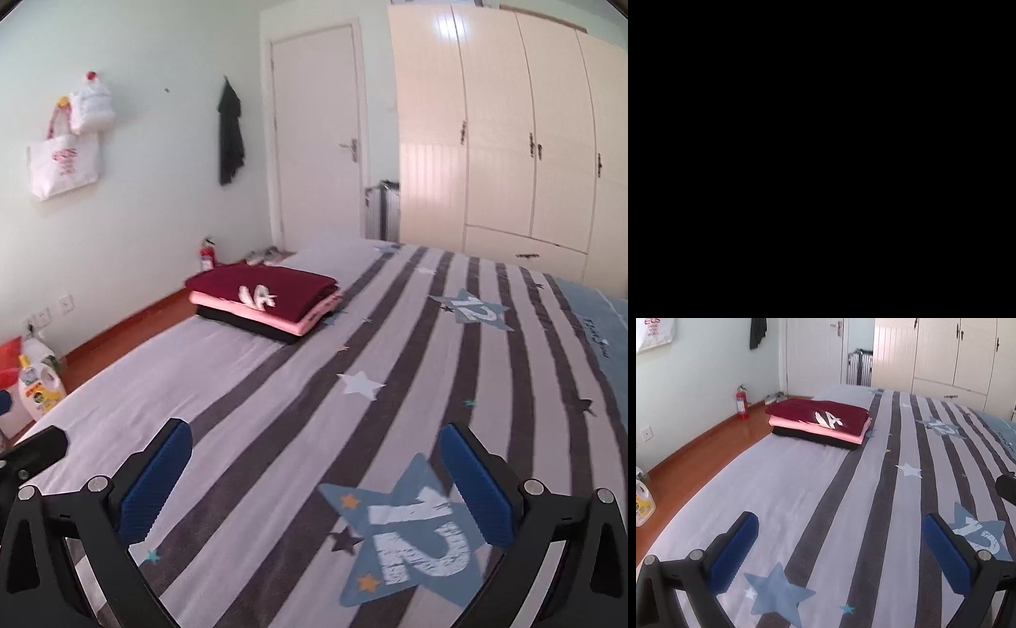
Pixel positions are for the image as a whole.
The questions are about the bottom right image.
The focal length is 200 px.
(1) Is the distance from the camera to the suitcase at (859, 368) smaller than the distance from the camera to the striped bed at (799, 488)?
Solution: no
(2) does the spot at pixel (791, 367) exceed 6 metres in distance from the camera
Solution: no
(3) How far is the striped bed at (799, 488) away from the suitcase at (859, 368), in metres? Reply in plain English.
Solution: Straight line: 1.74 metres.
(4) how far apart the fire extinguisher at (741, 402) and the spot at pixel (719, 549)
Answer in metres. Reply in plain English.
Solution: Roughly 2.06 metres in a straight line.
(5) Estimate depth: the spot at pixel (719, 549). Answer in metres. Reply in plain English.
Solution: About 0.07 metres.
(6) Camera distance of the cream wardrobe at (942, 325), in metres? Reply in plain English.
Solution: 1.11 metres, roughly.
